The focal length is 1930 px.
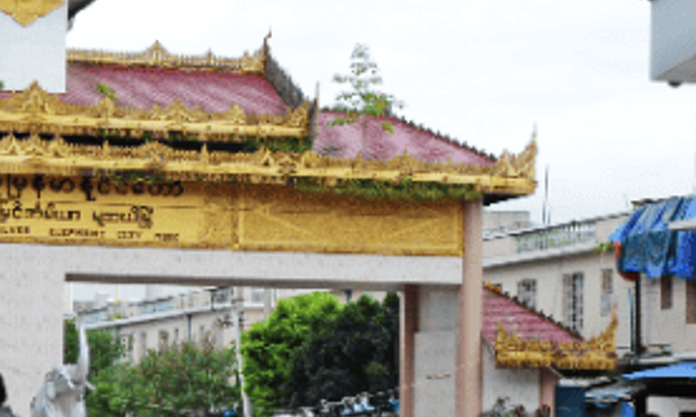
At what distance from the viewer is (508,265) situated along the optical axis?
54.9m

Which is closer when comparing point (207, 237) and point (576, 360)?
point (207, 237)

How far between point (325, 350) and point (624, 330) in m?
11.2

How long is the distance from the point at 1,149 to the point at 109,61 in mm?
5535

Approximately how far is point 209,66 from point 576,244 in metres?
17.9

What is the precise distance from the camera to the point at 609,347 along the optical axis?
38093 millimetres

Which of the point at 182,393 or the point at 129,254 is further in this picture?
the point at 182,393

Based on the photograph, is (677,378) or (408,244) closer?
(408,244)

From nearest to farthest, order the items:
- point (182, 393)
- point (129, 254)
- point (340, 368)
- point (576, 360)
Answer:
point (129, 254) < point (576, 360) < point (340, 368) < point (182, 393)

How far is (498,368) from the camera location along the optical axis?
116 ft

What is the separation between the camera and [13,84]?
31.7 meters

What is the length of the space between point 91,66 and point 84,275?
5.29 m

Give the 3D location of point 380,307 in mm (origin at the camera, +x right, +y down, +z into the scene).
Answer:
(933, 2868, 56039)

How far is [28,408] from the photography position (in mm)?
29657

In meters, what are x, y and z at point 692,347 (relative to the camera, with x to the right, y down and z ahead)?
(7.86, 3.20, 45.06)

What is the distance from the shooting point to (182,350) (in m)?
74.2

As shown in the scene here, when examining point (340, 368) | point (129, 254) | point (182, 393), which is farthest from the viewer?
point (182, 393)

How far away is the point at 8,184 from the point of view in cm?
3017

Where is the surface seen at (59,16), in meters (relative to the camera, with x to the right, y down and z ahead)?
(-4.88, -3.25, 32.37)

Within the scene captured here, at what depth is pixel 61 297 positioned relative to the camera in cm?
2982

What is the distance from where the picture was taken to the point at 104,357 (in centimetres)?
7890

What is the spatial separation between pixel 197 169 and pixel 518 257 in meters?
24.1

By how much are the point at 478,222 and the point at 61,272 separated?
7371 millimetres
